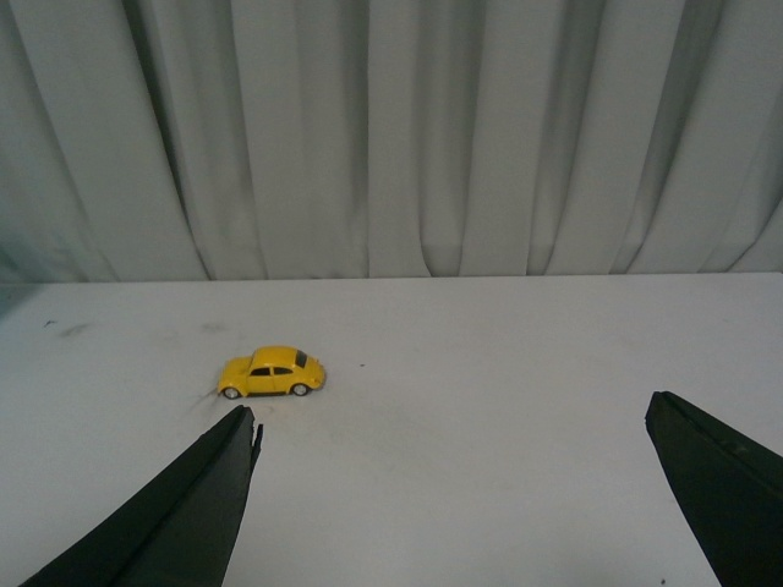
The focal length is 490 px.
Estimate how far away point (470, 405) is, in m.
0.462
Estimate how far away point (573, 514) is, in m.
0.364
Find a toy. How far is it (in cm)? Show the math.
Location: (275, 369)
Endpoints: (222, 374), (323, 369)
Apparent span = √((323 − 222)² + (374 − 369)²) = 101 px
Actual span ≈ 9.6 cm
Depth = focal length × actual span / apparent span = 490 × 9.6 / 101 = 46.6 cm
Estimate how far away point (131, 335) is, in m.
0.566
